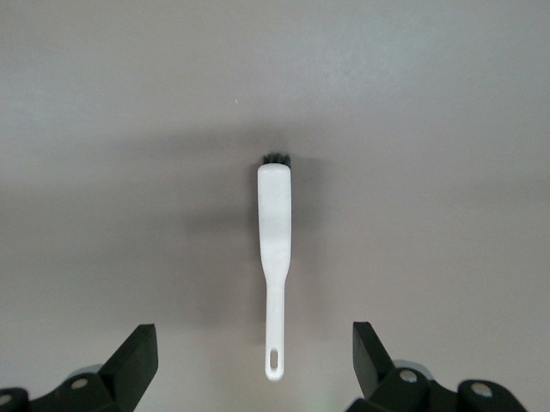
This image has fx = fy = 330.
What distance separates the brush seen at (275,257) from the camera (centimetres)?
Close to 41.7 centimetres.
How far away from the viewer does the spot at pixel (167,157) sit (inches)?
16.7 inches from the camera.
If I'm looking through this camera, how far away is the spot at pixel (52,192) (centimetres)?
Looks like 45.2 centimetres.
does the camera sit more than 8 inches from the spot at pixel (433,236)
Yes
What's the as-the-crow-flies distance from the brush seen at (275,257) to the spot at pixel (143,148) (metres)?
roughly 0.218 metres
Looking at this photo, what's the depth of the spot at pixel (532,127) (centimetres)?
The camera is 38.6 centimetres from the spot at pixel (532,127).
